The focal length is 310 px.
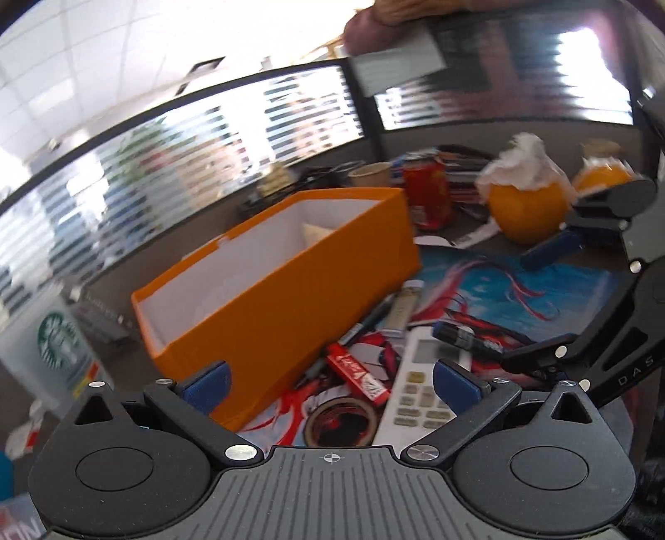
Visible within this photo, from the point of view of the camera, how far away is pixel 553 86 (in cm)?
34.4

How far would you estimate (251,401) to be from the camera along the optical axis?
241 millimetres

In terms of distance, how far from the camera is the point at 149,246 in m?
0.474

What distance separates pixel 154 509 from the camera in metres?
0.038

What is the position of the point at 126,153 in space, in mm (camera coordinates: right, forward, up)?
(-358, 411, 229)

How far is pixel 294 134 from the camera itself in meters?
0.608

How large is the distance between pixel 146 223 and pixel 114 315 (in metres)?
0.175

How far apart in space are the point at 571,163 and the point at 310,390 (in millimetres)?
558

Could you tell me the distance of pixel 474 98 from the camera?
481 mm

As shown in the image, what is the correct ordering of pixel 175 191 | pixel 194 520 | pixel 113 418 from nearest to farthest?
pixel 194 520, pixel 113 418, pixel 175 191

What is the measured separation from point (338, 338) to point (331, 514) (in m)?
0.245

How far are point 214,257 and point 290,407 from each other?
0.760ft

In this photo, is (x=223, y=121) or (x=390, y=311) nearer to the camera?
(x=390, y=311)

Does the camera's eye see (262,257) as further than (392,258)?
Yes

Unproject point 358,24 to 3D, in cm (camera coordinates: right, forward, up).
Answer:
(5.0, 47.0, 54.4)

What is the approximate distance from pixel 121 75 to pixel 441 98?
4.009 m

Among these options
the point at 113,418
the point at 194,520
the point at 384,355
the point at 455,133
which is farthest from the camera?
the point at 455,133

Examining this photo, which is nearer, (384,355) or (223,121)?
(384,355)

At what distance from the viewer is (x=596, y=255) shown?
0.862 ft

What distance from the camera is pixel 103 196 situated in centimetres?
40.5

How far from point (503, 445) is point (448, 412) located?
0.138 metres

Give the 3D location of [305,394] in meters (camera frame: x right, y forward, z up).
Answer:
(-0.024, 0.258, -0.094)

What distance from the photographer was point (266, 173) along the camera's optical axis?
591 millimetres
